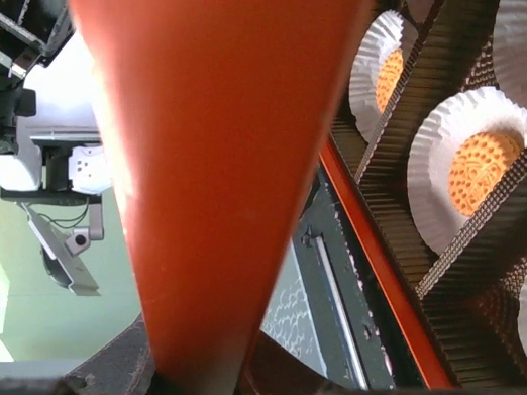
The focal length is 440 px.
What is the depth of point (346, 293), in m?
0.439
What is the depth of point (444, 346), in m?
0.237
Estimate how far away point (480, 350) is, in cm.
23.4
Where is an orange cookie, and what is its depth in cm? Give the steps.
Location: (489, 152)
Edge pixels: (451, 199), (503, 134)
Size in pixels = √((503 - 451)² + (199 - 134)²) = 83 px
Real size ≈ 4.6 cm
Depth = focal length · real size / size in pixels = 440 · 4.6 / 83 = 24.4 cm
